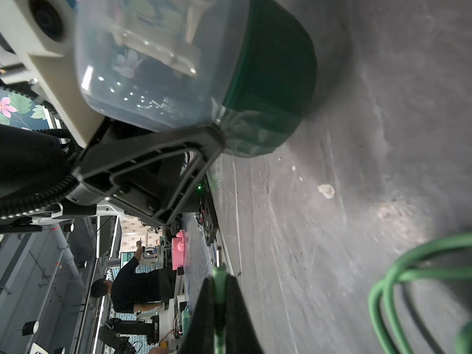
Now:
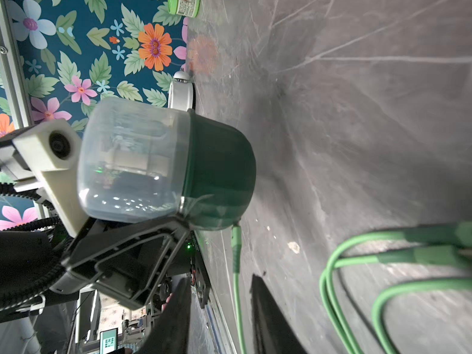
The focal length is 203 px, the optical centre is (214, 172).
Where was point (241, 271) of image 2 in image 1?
[253, 214]
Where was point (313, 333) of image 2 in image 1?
[332, 288]
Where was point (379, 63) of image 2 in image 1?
out of view
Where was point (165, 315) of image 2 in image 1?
on the gripper
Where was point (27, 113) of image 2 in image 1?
hidden
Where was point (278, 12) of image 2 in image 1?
out of view
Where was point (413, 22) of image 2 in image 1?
out of view
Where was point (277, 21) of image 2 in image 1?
out of view
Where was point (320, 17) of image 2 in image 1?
out of view
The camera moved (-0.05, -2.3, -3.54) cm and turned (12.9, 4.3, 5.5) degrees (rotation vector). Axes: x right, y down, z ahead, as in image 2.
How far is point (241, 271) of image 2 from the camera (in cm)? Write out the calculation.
Match in image 1: (253, 214)
Lens distortion: small, but non-square pixels can throw off triangulation
Depth ≈ 26.0 cm
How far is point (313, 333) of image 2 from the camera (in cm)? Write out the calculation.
Match in image 1: (332, 288)
Lens distortion: small, but non-square pixels can throw off triangulation
Depth ≈ 15.4 cm
